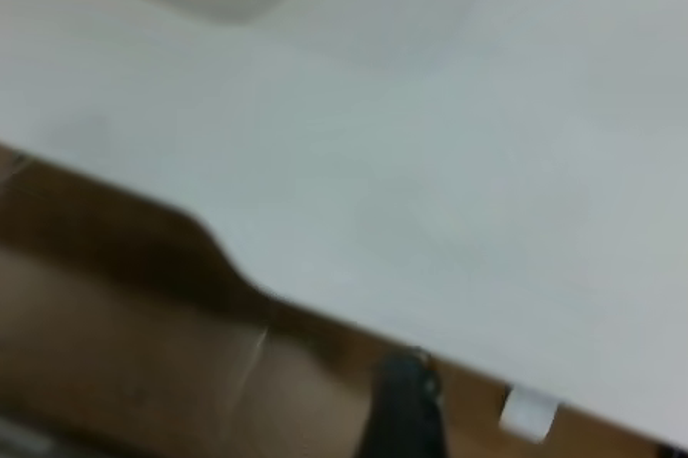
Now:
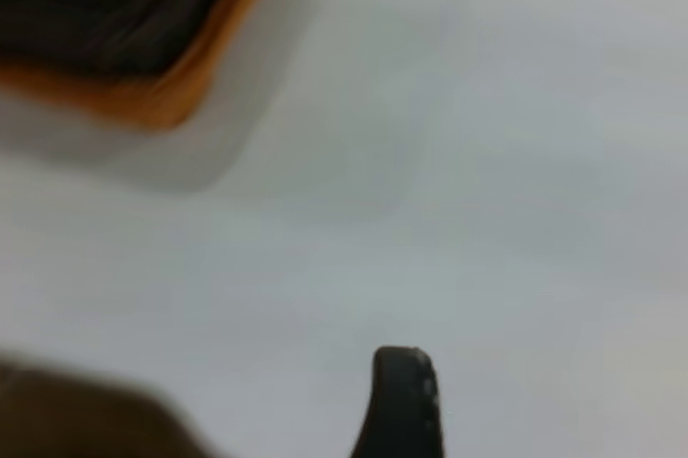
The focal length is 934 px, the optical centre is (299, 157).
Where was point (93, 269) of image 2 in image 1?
[134, 92]
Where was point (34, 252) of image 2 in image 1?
[77, 68]
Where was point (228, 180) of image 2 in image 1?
[276, 15]
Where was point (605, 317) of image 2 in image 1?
[637, 192]
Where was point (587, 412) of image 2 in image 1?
[603, 280]
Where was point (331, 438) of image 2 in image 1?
[354, 278]
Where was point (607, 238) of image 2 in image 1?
[652, 114]
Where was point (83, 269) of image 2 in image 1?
[125, 91]
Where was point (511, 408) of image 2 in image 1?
[530, 268]
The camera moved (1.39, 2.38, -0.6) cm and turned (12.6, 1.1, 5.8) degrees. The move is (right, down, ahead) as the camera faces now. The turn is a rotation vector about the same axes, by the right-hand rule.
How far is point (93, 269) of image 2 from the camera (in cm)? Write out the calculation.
In image 1: (134, 92)
Lens distortion: small
Without the rotation = (134, 92) rotated by (-12.6, -1.1, -5.8) degrees = (118, 317)
Shift in y = 317 − 269 = 48 px
Pixels from centre = 317 − 157 = 160 px
Depth = (focal length × move down − pixels from centre × move ahead) ÷ shift = (934 × 2.38 − 160 × (-0.6)) ÷ 48 = (2222.92 − (-96)) ÷ 48 = 2318.92 ÷ 48 = 48.3 cm
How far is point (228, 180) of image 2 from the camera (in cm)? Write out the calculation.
In image 1: (276, 15)
Lens distortion: small
Without the rotation = (276, 15) rotated by (-12.6, -1.1, -5.8) degrees = (255, 225)
Shift in y = 225 − 180 = 45 px
Pixels from centre = 225 − 157 = 68 px
Depth = (focal length × move down − pixels from centre × move ahead) ÷ shift = (934 × 2.38 − 68 × (-0.6)) ÷ 45 = (2222.92 − (-40.8)) ÷ 45 = 2263.72 ÷ 45 = 50.3 cm
